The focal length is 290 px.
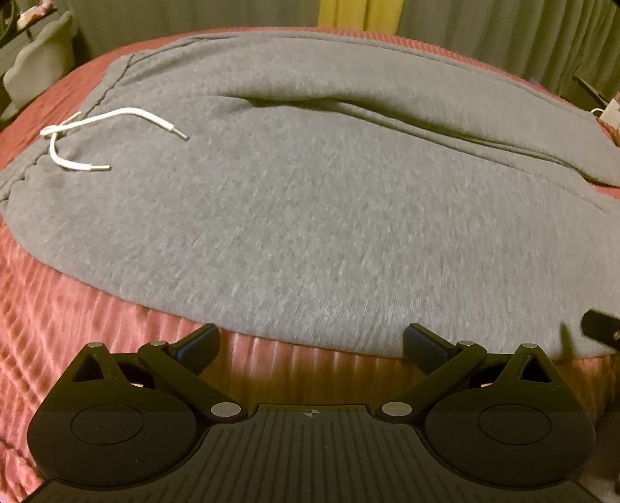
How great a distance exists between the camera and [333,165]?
0.703ft

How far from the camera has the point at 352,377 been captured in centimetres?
14.9

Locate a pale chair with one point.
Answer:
[39,65]

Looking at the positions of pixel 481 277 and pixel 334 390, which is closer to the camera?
pixel 334 390

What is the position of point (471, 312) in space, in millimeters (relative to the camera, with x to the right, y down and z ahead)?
(100, 35, 164)

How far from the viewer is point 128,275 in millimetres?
169

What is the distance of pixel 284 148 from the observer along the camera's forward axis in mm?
218

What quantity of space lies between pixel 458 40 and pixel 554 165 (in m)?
1.22

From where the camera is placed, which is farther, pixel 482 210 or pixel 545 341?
pixel 482 210

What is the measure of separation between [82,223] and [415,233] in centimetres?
26.1

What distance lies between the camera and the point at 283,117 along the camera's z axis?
234mm

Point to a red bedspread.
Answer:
(58,293)

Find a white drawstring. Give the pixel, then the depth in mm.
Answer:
(97, 118), 219 mm

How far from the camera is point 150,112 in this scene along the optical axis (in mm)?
232

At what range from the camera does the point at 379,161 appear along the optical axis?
0.726 ft

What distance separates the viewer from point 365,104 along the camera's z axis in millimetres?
250

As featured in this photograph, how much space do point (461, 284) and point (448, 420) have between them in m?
0.14

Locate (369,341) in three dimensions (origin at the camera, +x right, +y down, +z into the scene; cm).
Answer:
(3.1, 4.7, 15.6)

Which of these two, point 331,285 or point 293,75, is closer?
point 331,285

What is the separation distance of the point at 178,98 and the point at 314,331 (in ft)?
0.85
